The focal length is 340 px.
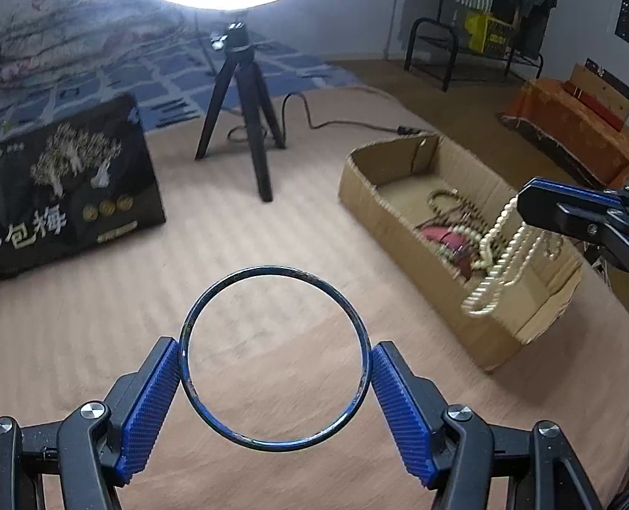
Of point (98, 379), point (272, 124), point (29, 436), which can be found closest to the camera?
point (29, 436)

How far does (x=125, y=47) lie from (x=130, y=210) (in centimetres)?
84.1

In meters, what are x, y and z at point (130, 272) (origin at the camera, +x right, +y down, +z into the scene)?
(-0.180, 0.017, 0.295)

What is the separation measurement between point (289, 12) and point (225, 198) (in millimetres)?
1580

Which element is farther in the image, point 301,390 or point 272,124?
point 272,124

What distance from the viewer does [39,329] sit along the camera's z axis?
0.235 meters

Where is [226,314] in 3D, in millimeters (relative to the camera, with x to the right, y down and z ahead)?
(-75, 52, 280)

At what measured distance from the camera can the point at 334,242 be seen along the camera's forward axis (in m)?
0.349

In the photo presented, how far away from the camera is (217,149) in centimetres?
44.6

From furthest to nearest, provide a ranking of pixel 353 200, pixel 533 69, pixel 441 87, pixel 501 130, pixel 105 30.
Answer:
pixel 533 69, pixel 441 87, pixel 501 130, pixel 105 30, pixel 353 200

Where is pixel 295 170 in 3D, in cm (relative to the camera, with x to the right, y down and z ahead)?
(-2.3, -11.0, 42.8)

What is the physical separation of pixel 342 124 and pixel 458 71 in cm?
208.1

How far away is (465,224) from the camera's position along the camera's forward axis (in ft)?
1.229

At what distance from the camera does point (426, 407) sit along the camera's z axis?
0.080 m

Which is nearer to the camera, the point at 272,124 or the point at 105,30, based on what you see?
the point at 272,124

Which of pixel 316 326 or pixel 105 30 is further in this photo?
pixel 105 30

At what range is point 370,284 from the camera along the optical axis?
1.044 feet

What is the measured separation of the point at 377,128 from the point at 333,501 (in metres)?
0.522

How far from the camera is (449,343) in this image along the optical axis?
11.17 inches

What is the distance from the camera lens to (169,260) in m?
0.310

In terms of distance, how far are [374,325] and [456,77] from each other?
221.9 cm

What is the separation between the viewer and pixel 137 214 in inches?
12.24

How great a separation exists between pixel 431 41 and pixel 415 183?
1761 mm
